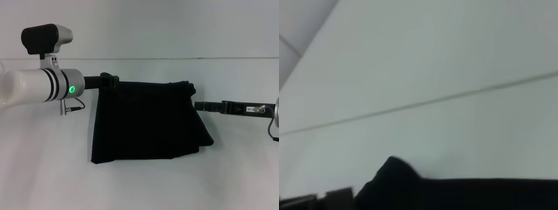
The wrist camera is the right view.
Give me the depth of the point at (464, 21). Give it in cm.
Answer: about 59.8 cm
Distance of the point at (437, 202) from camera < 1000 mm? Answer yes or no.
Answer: yes
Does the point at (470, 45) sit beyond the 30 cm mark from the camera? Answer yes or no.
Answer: yes
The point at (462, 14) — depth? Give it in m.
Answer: about 0.613 m
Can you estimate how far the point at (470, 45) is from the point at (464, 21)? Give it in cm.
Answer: about 5.0 cm
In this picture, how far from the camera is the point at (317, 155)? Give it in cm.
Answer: about 62.4 cm
